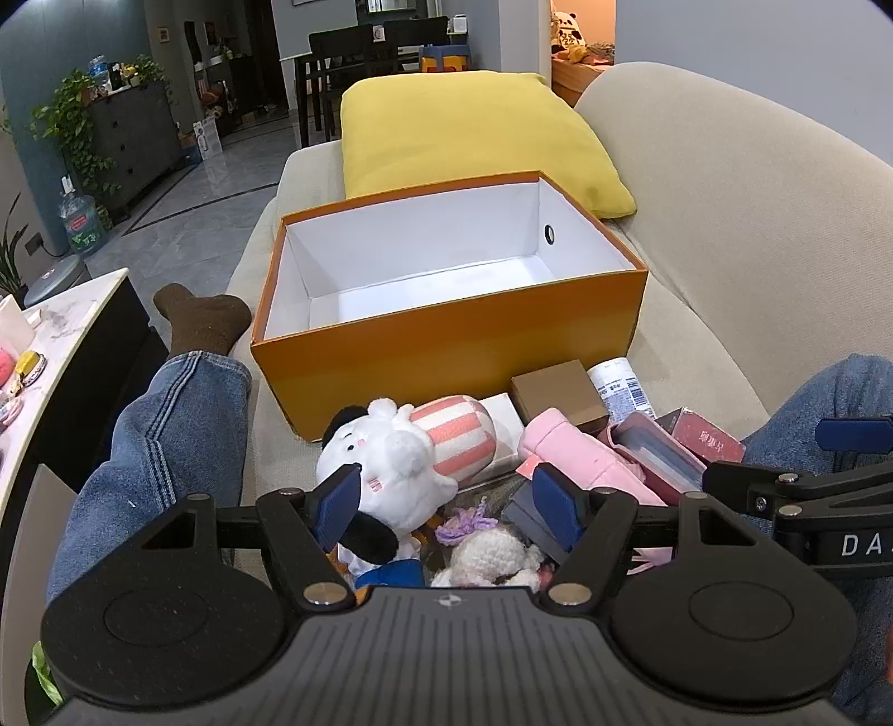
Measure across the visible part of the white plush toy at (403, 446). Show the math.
Physical size ≈ 7.2 cm
Opposite edges: (367, 410), (453, 497)
Size in pixels = √((453 - 367)² + (497 - 410)²) = 122 px
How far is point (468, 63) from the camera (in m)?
2.098
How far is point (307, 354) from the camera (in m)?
0.270
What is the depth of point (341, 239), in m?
0.427
